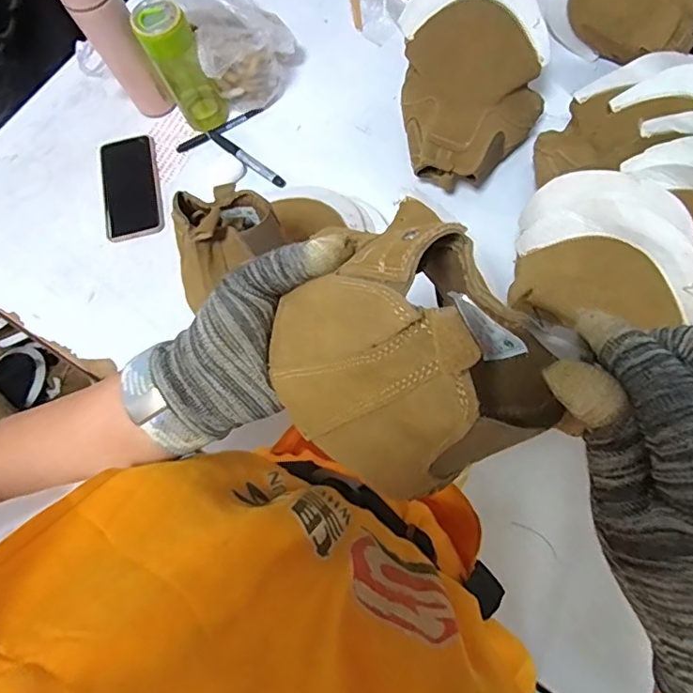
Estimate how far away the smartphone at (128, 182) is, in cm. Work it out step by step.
Edge pixels: (126, 138), (136, 237)
Actual size parallel to the image plane ≈ 14.6 cm
Size in the image = sqrt((136 - 126)^2 + (237 - 138)^2) = 100 px
Focal length ≈ 530 px
Distance = focal length * actual size / size in the image = 530 * 14.6 / 100 = 77.4 cm
